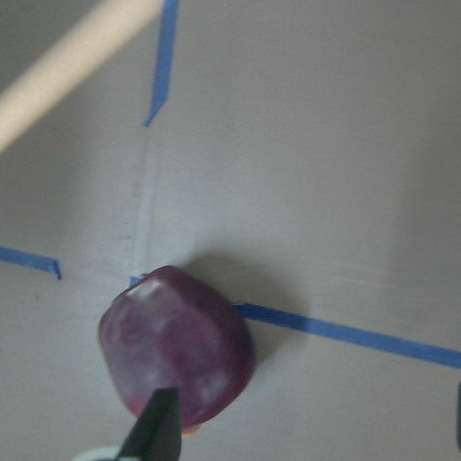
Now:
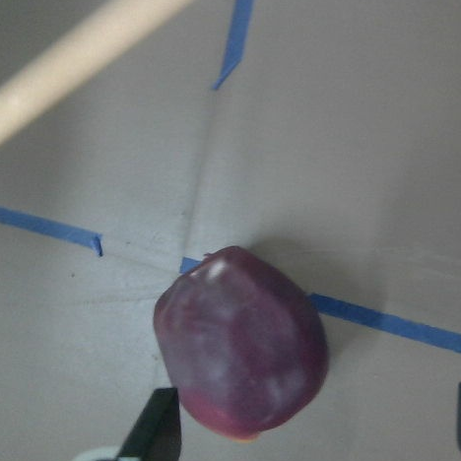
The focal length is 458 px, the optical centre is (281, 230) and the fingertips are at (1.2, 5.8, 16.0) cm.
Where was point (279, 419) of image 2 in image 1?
[209, 413]
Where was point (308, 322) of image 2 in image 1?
[231, 329]
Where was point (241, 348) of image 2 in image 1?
[170, 354]
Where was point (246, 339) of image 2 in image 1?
[174, 347]
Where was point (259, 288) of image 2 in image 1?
[185, 302]
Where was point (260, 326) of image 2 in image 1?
[187, 335]
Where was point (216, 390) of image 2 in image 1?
[149, 392]
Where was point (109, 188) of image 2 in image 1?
[62, 218]
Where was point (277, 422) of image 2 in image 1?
[208, 416]
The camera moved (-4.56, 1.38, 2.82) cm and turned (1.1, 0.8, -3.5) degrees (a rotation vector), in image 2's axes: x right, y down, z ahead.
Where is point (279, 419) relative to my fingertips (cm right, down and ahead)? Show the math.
In image 1: (209, 413)
Lens distortion: small
Corrected for the turn = (209, 413) rotated by (-1.1, -0.8, 3.5) degrees = (190, 419)
Shift in x = 190 − 279 = -89 px
Pixels from centre = 190 − 281 = -91 px
Depth = (focal length × move right − pixels from centre × move ahead) ÷ shift = (458 × (-4.56) − (-91) × 2.82) ÷ (-89) = (-2088.48 − (-256.62)) ÷ (-89) = -1831.86 ÷ (-89) = 20.6 cm
Right of the camera = (x − centre x) × depth ÷ focal length = (279 − 281) × 20.6 ÷ 458 = -0.1 cm
Down from the camera = (y − centre y) × depth ÷ focal length = (419 − 230) × 20.6 ÷ 458 = 8.5 cm
From the fingertips = (right, down, depth) − fingertips = (-0.1, 8.5, 20.6) − (1.2, 5.8, 16.0) = (-1.3, 2.7, 4.6) cm
Between the fingers? no
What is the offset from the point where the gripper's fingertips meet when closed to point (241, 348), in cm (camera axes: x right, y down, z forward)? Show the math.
In image 1: (170, 354)
Lens distortion: small
Corrected for the turn = (170, 354) rotated by (-1.1, -0.8, 3.5) degrees = (155, 357)
Shift in x = 155 − 241 = -86 px
Pixels from centre = 155 − 281 = -126 px
Depth = (focal length × move right − pixels from centre × move ahead) ÷ shift = (458 × (-4.56) − (-126) × 2.82) ÷ (-86) = (-2088.48 − (-355.32)) ÷ (-86) = -1733.16 ÷ (-86) = 20.2 cm
Right of the camera = (x − centre x) × depth ÷ focal length = (241 − 281) × 20.2 ÷ 458 = -1.8 cm
Down from the camera = (y − centre y) × depth ÷ focal length = (348 − 230) × 20.2 ÷ 458 = 5.2 cm
From the fingertips = (right, down, depth) − fingertips = (-1.8, 5.2, 20.2) − (1.2, 5.8, 16.0) = (-3.0, -0.6, 4.2) cm
Between the fingers? no
